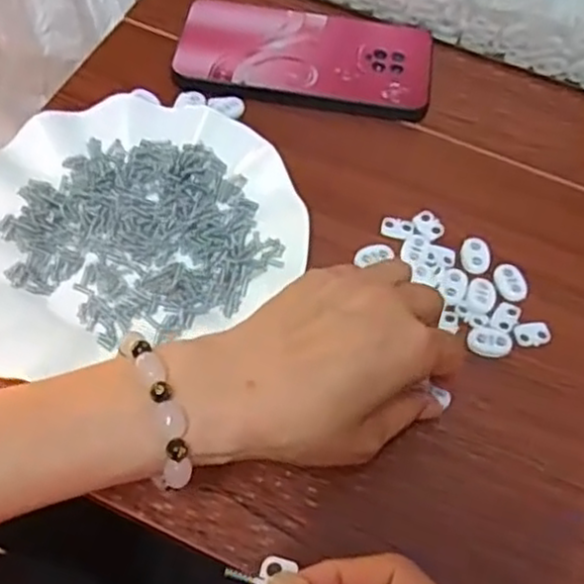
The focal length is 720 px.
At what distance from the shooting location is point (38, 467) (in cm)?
24.0

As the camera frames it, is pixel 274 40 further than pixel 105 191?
Yes

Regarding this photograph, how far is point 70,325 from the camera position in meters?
0.364

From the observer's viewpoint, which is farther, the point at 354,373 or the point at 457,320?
the point at 457,320

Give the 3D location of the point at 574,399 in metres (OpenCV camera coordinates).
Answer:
(0.144, 0.055, 0.368)

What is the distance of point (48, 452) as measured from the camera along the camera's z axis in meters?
0.241

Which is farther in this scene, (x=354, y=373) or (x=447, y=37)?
(x=447, y=37)

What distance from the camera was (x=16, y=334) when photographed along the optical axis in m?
0.347

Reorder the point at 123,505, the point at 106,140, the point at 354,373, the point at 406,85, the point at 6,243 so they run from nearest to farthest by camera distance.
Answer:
the point at 354,373
the point at 123,505
the point at 6,243
the point at 106,140
the point at 406,85

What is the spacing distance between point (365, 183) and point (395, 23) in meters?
0.143

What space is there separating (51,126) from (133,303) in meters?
0.120

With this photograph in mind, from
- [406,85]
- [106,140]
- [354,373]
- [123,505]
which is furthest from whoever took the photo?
[406,85]

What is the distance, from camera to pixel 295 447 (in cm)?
28.1

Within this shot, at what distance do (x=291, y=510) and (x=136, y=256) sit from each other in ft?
0.518

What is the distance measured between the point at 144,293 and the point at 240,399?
0.414 ft

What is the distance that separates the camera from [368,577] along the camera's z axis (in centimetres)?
23.5

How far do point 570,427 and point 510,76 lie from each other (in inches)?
10.17

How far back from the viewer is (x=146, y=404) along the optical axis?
255mm

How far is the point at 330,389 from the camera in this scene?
0.278m

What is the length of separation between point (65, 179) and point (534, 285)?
0.270m

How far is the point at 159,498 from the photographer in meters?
0.331

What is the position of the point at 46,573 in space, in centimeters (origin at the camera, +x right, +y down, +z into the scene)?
(-15.3, 17.6, 43.7)

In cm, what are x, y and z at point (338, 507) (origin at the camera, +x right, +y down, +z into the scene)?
(2.2, 10.2, 33.7)
